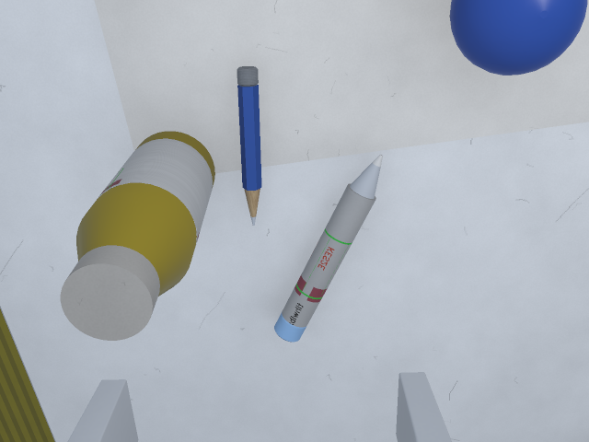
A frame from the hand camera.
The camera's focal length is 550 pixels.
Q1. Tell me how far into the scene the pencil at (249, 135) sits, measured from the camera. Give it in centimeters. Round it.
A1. 29 centimeters

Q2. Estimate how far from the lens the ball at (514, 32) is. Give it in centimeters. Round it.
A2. 23 centimeters

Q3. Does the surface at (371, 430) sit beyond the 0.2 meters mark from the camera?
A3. yes

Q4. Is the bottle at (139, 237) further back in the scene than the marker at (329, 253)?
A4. no

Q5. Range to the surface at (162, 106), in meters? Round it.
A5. 0.29 meters

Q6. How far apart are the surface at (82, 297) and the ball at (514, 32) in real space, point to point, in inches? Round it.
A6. 8 inches

